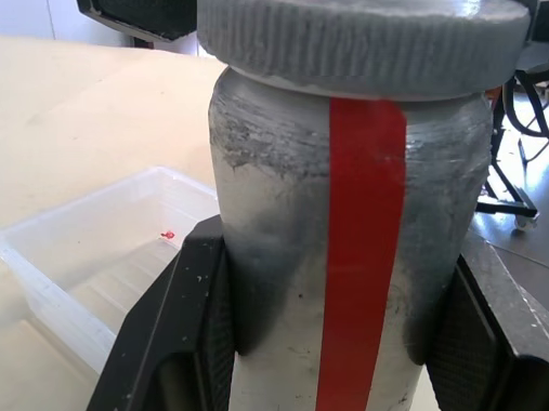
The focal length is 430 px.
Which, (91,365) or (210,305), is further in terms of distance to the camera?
(91,365)

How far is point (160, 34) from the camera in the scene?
89 mm

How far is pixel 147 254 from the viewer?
0.257 m

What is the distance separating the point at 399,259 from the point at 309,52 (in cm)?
3.1

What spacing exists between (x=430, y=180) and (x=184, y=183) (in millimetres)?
270

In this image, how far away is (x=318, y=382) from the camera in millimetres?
75

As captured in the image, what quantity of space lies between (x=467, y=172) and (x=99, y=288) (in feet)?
0.705

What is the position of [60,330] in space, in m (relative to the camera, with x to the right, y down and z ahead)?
(-0.100, 0.059, 0.204)

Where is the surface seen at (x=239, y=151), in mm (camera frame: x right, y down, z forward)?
(-5, -8, 62)

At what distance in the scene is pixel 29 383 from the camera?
0.606 feet

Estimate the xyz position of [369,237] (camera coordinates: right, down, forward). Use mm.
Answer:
(13, 4, 60)

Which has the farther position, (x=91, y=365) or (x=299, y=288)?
(x=91, y=365)

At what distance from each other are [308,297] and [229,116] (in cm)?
3.0

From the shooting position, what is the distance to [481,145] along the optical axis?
60 mm

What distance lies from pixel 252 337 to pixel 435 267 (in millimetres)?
34

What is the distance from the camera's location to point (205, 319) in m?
0.063

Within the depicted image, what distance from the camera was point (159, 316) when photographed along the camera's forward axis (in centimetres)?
6.4

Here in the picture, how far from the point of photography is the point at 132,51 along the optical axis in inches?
27.97

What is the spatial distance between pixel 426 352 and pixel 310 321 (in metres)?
0.026

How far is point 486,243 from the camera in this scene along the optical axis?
0.073m
